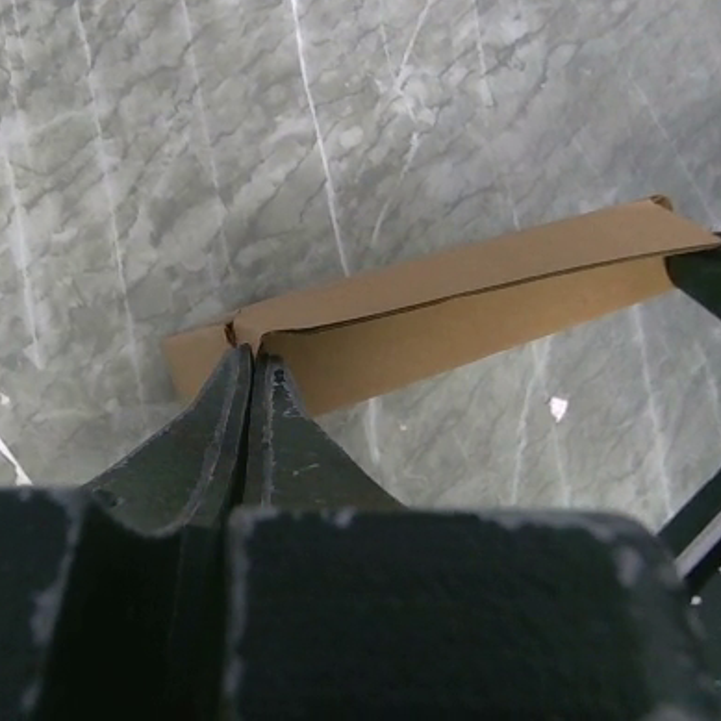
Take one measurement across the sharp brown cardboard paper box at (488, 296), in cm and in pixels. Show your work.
Real span ≈ 15.9 cm
Edges: (178, 392), (705, 230)
Span in the image = √((705 − 178)² + (392 − 230)²) = 551 px
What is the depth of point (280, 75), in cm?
25.1
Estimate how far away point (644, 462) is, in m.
0.297
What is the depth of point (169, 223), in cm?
23.6
